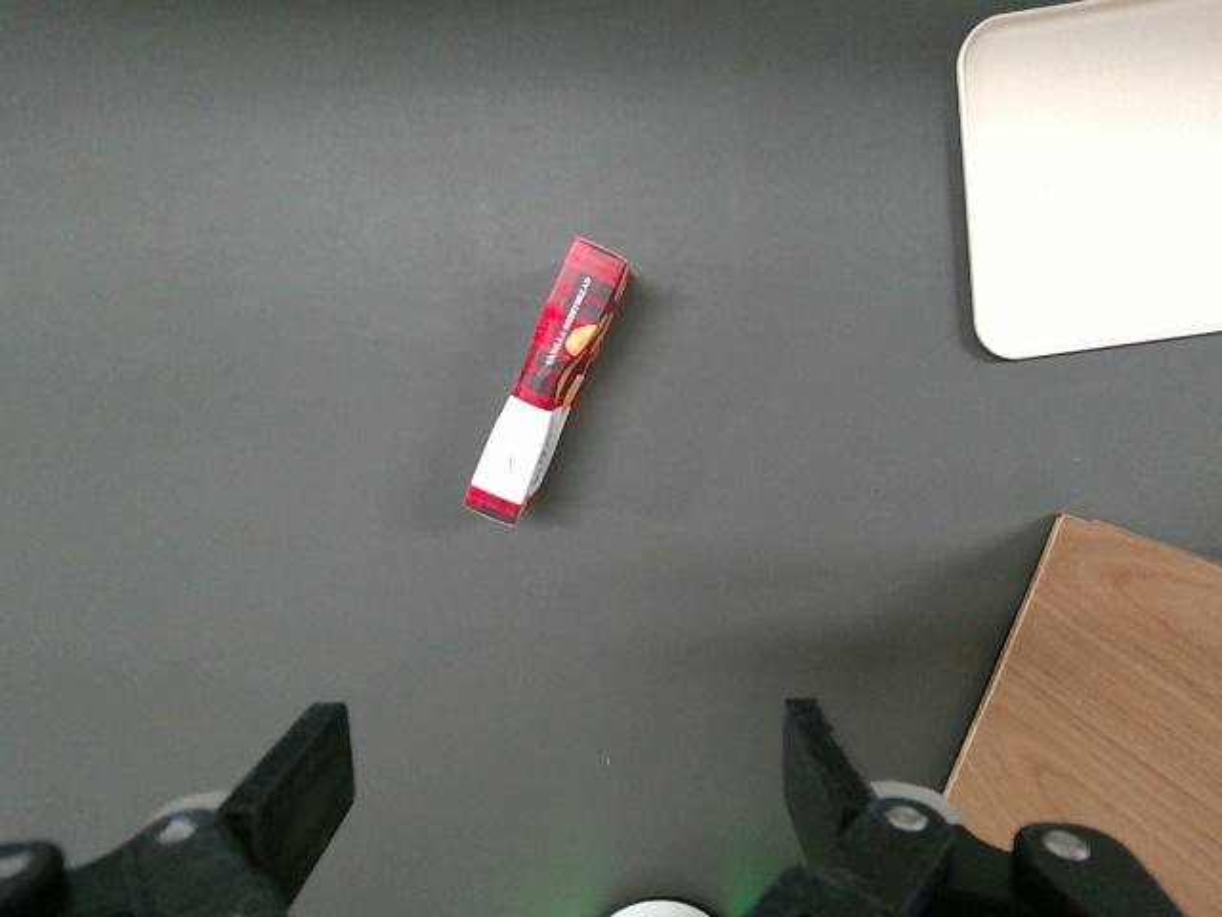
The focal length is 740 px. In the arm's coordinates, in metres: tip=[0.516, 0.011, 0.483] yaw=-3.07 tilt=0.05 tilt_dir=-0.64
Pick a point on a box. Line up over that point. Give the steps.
Box: pixel (550, 375)
Where the gripper would land: (619, 454)
Gap right in the image: about -0.044 m
Gap up in the image: about 0.069 m
Image right, in the arm's axes = (cos(yaw), sin(yaw)) = (cos(-3.07), sin(-3.07)) = (-0.997, -0.072)
Image up, in the arm's axes = (-sin(yaw), cos(yaw)) = (0.072, -0.997)
Move = gap right * image right + gap up * image up = -0.044 * (-0.997, -0.072) + 0.069 * (0.072, -0.997) = (0.049, -0.066) m
New position = tip + move = (0.516, 0.011) + (0.049, -0.066) = (0.565, -0.055) m
Distance to move = sqrt(0.049^2 + (-0.066)^2) = 0.082 m
Lined up to begin with (within 0.02 m)? 0.082 >= 0.02, so no
